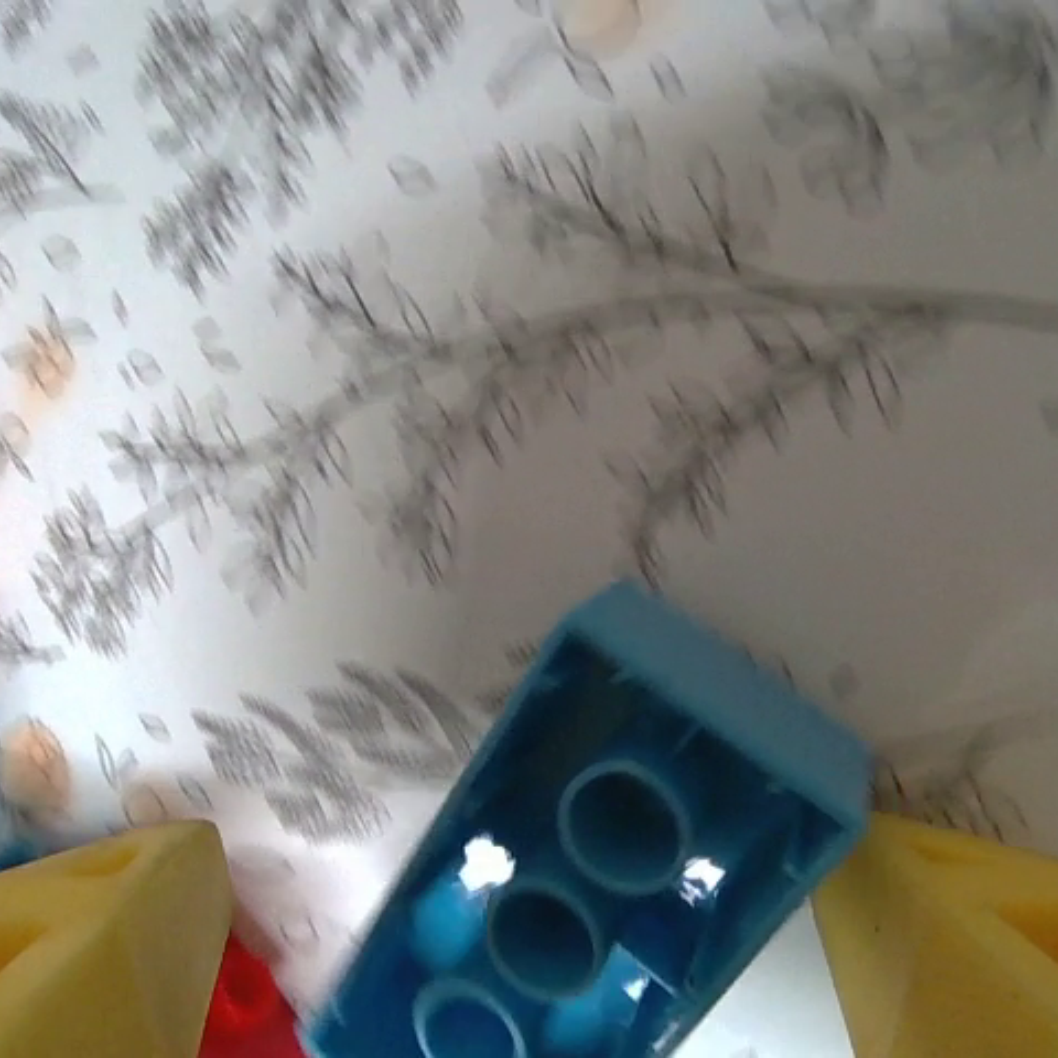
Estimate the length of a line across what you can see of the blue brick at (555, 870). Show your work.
Actual span ≈ 3.2 cm
Opposite edges: (446, 802), (731, 981)
Apparent span = sqrt((731 - 446)^2 + (981 - 802)^2) = 337 px
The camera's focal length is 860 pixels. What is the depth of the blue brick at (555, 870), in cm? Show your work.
Depth = focal length * actual span / apparent span = 860 * 3.2 / 337 = 8.2 cm
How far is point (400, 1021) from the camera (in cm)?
9.1
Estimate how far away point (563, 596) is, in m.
0.105
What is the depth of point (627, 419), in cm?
9.9
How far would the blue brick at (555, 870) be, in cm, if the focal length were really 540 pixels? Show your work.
Depth = focal length * actual span / apparent span = 540 * 3.2 / 337 = 5.1 cm
